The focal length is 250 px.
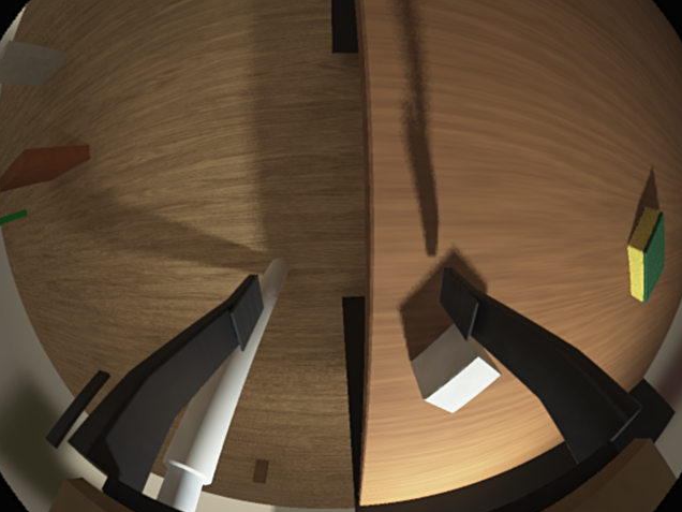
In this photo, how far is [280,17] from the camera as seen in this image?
74.2 cm

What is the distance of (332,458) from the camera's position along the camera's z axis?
5.795 ft

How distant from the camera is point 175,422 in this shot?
162.5cm

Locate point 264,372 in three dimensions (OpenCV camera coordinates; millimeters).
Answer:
(-464, 707, 1357)

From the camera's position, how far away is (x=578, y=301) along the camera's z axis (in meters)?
0.171

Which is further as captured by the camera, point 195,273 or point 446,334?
point 195,273

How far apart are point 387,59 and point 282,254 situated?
105.0 cm

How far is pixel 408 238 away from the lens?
14.6 cm

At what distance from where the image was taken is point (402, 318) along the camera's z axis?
165 mm

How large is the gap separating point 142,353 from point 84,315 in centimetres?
68.9

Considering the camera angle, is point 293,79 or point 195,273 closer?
point 293,79

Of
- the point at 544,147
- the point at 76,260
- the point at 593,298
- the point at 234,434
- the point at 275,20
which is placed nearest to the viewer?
the point at 544,147

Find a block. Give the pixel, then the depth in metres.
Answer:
(453, 370), 0.139 metres

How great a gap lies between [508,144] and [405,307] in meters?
0.130

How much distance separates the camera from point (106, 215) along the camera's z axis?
1002mm

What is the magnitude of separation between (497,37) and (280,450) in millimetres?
2541

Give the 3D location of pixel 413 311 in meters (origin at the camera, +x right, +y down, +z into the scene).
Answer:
(0.049, 0.038, 0.163)

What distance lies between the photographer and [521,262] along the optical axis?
15.4 cm
